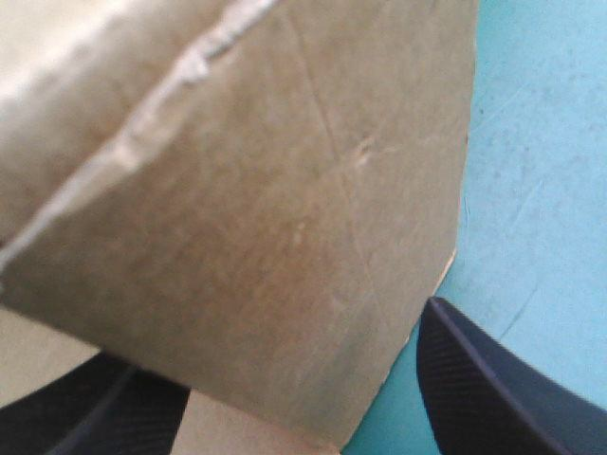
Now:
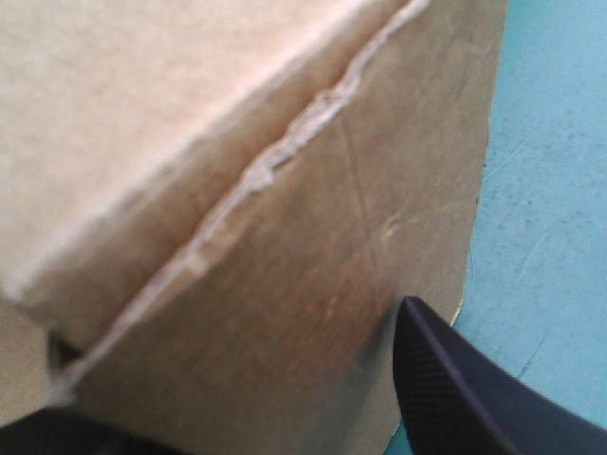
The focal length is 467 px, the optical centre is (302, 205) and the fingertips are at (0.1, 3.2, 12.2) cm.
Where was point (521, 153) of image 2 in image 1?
[519, 97]
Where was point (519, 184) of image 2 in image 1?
[516, 130]
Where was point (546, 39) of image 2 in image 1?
out of view
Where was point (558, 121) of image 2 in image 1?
[558, 62]
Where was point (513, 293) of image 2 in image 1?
[508, 241]
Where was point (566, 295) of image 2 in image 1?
[561, 242]
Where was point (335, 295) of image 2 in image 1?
[303, 220]
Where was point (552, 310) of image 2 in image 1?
[546, 257]
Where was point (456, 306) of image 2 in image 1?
[449, 255]
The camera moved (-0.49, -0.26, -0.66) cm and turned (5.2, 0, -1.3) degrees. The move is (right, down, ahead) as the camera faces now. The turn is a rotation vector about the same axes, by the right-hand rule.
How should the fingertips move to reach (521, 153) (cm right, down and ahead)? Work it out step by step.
Match in image 1: (519, 97)
Lens distortion: small
Without the rotation = (519, 97) rotated by (-5.2, 0, 1.3) degrees = (517, 146)
Shift in y = 146 - 153 = -7 px, too small to triangulate
Estimated depth: about 25.7 cm
Right of the camera: about 11.9 cm
Down from the camera: about -2.9 cm
Offset = (right, down, depth) - fingertips = (11.9, -2.9, 25.7) - (0.1, 3.2, 12.2) = (11.8, -6.1, 13.5) cm
Is that point where the fingertips would close? no
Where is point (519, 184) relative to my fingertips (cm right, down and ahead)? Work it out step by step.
Match in image 1: (516, 130)
Lens distortion: small
Without the rotation = (516, 130) rotated by (-5.2, 0, 1.3) degrees = (515, 178)
Shift in y = 178 - 184 = -6 px, too small to triangulate
Estimated depth: about 24.8 cm
Right of the camera = (x - centre x) * depth / focal length = (519 - 302) * 24.8 / 467 = 11.5 cm
Down from the camera = (y - centre y) * depth / focal length = (184 - 205) * 24.8 / 467 = -1.1 cm
Offset = (right, down, depth) - fingertips = (11.5, -1.1, 24.8) - (0.1, 3.2, 12.2) = (11.4, -4.3, 12.6) cm
Is that point where the fingertips would close? no
